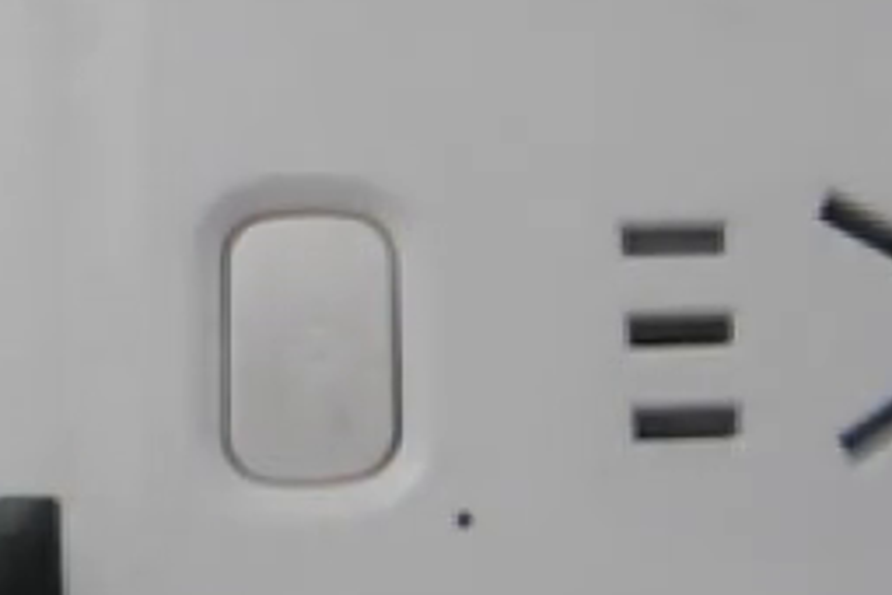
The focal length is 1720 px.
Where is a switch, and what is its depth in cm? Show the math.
Pixel: (309, 274)
Edges: (311, 215), (311, 481)
Size in pixels = 481 − 215 = 266 px
Actual size ≈ 1.8 cm
Depth = focal length × actual size / size in pixels = 1720 × 1.8 / 266 = 11.6 cm
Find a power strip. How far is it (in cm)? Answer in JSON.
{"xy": [578, 442], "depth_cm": 11.2}
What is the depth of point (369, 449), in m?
0.111
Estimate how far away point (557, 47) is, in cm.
12.0
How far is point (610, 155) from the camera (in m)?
0.118
